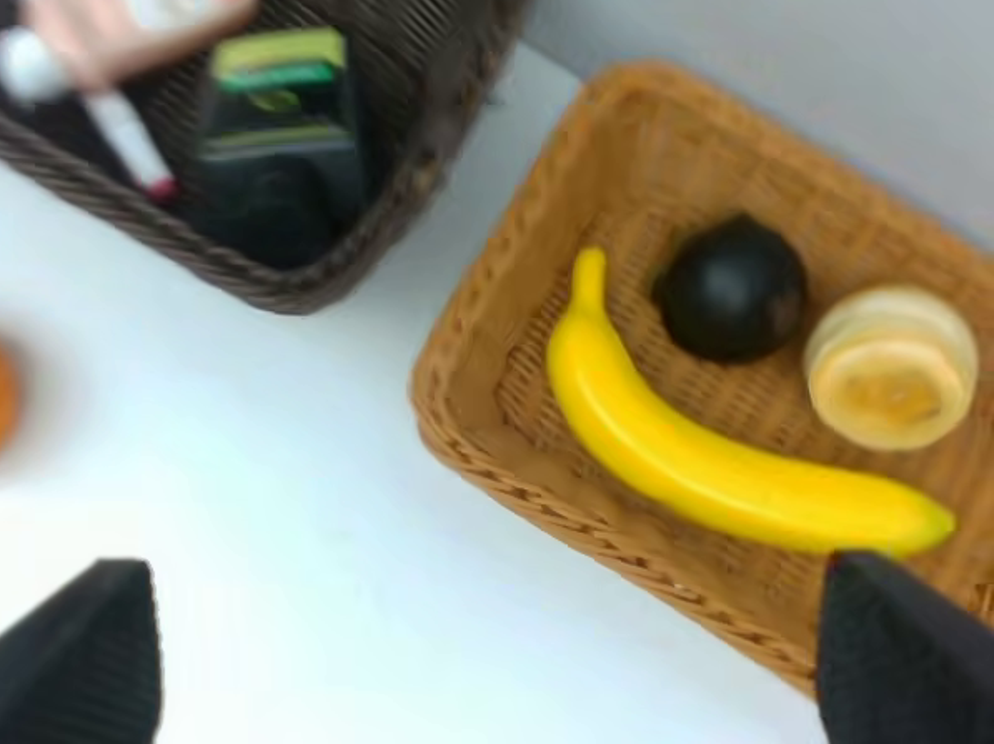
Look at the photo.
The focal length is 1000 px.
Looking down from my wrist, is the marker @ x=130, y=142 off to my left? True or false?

True

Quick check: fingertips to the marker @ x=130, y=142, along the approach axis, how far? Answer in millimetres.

346 millimetres

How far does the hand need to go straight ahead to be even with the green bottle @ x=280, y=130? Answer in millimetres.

316 millimetres

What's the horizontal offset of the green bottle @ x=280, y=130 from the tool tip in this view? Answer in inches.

Left 3.0 inches

